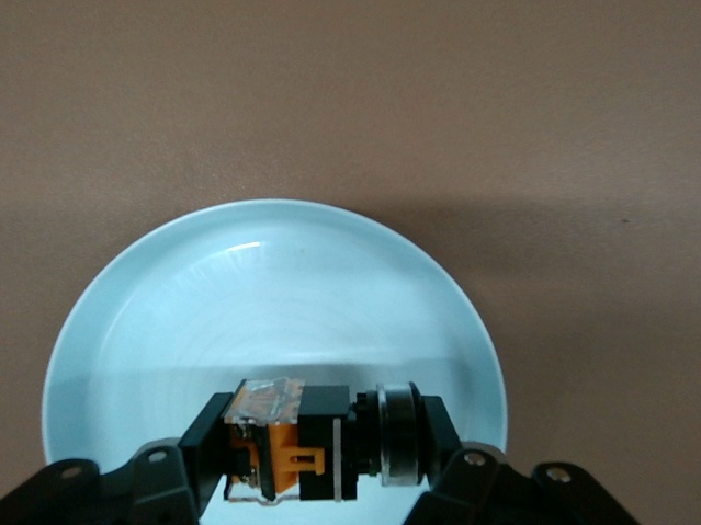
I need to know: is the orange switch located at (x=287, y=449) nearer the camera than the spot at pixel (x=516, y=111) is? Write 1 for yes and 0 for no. 1
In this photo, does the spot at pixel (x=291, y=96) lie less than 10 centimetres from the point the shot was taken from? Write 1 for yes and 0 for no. 0
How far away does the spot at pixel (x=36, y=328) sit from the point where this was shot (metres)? I'd estimate 0.181 metres.
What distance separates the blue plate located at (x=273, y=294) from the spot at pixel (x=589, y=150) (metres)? That's roughly 0.147 metres.
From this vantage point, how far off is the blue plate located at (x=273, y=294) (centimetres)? Roughly 17.5 centimetres.
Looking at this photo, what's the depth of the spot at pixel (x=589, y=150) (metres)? Depth: 0.180 metres.
